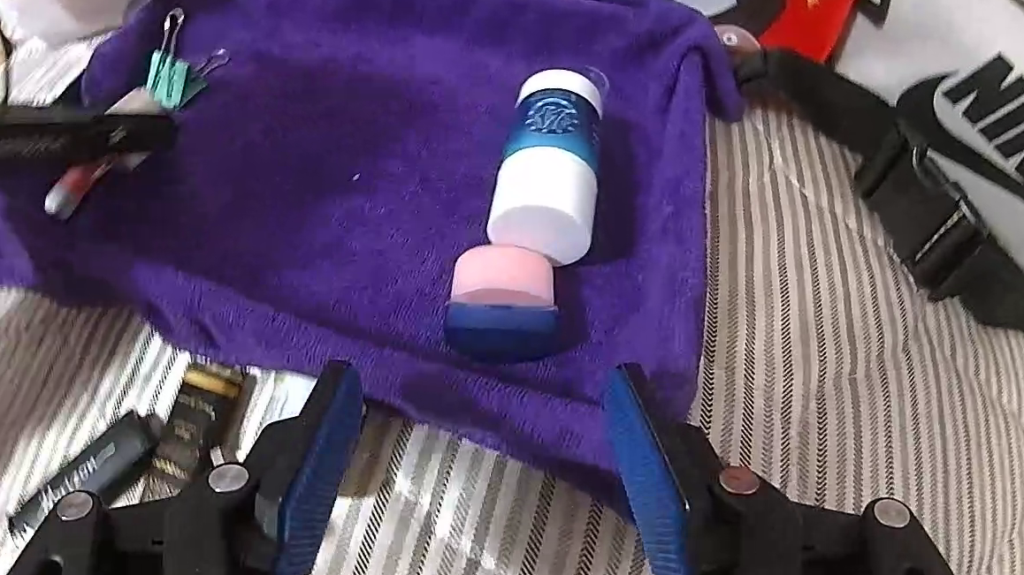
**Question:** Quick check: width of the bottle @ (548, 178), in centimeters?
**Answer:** About 3.4 centimeters

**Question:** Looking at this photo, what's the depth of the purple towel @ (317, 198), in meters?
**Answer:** About 0.221 meters

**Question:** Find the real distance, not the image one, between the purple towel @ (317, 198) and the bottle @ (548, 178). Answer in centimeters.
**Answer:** About 10.0 centimeters

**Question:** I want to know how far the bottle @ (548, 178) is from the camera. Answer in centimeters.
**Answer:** About 17.9 centimeters

